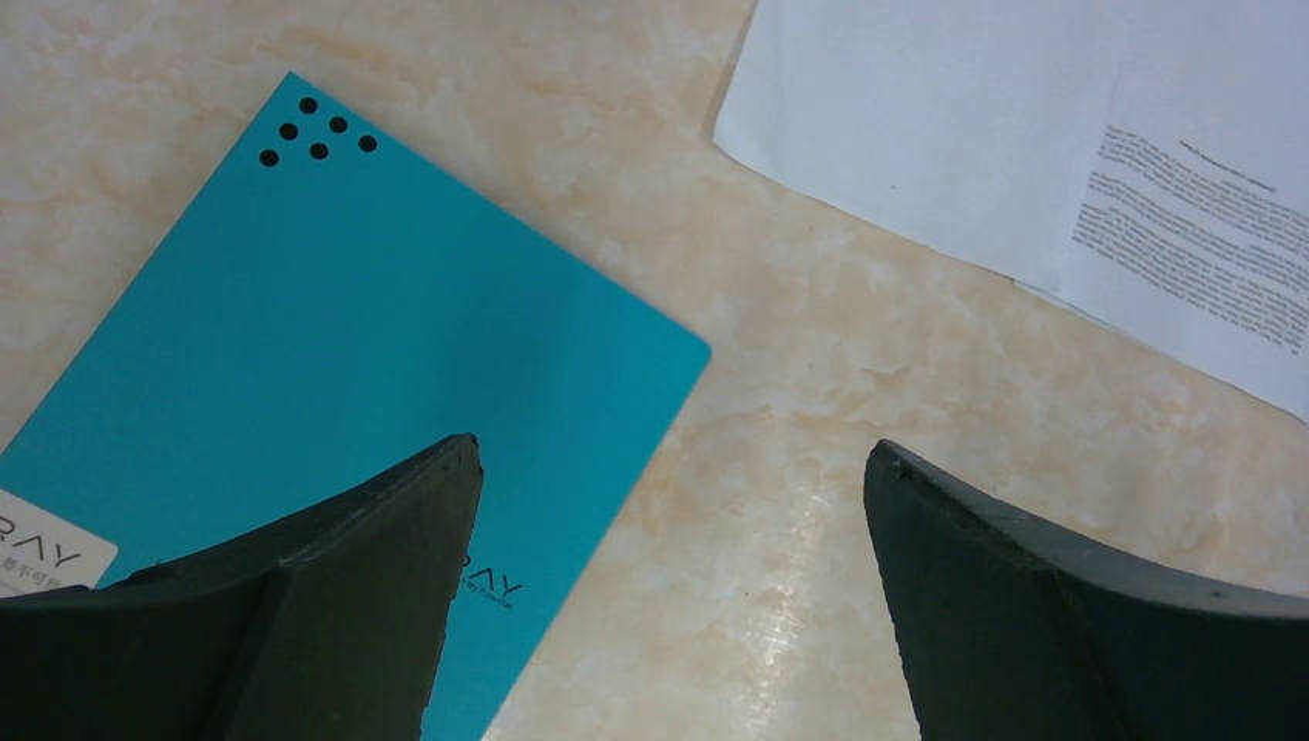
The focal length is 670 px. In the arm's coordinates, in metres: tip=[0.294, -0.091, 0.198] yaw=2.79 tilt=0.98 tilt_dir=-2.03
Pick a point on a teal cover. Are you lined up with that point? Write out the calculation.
Teal cover: at (348, 320)
Going straight down, the gripper lands at: (602, 448)
Gap right in the image: about -0.118 m
Gap up in the image: about 0.057 m
Image right, in the arm's axes = (cos(yaw), sin(yaw)) = (cos(2.79), sin(2.79)) = (-0.939, 0.344)
Image up, in the arm's axes = (-sin(yaw), cos(yaw)) = (-0.344, -0.939)
Move = gap right * image right + gap up * image up = -0.118 * (-0.939, 0.344) + 0.057 * (-0.344, -0.939) = (0.091, -0.094) m
Target = tip + move = (0.294, -0.091) + (0.091, -0.094) = (0.385, -0.185) m
Length of the move = sqrt(0.091^2 + (-0.094)^2) = 0.131 m
Lined up (within 0.02 m)? 0.131 >= 0.02, so no
